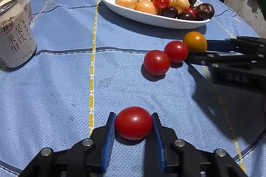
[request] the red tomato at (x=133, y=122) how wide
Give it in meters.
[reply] Approximately 0.03 meters
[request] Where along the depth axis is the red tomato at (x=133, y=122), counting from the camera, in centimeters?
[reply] Approximately 10 centimeters
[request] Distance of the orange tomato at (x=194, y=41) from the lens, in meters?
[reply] Approximately 0.17 meters
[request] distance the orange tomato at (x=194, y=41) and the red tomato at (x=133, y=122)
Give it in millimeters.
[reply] Approximately 139 millimeters
